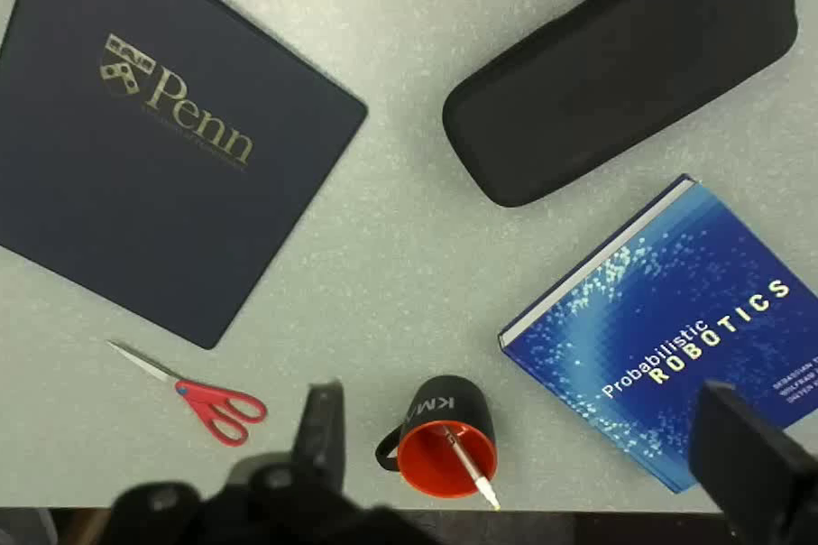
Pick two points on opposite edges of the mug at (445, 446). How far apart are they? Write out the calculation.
Real size ≈ 10.7 cm
Opposite edges: (416, 488), (483, 394)
Size in the image = √((483 − 416)² + (488 − 394)²) = 115 px
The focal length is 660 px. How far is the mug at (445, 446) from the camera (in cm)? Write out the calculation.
Distance = focal length × real size ÷ size in the image = 660 × 10.7 ÷ 115 = 61.4 cm
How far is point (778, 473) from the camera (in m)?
0.126
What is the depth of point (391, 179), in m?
0.554
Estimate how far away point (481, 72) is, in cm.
47.0
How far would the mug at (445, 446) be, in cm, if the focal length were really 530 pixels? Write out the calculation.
Distance = focal length × real size ÷ size in the image = 530 × 10.7 ÷ 115 = 49.3 cm
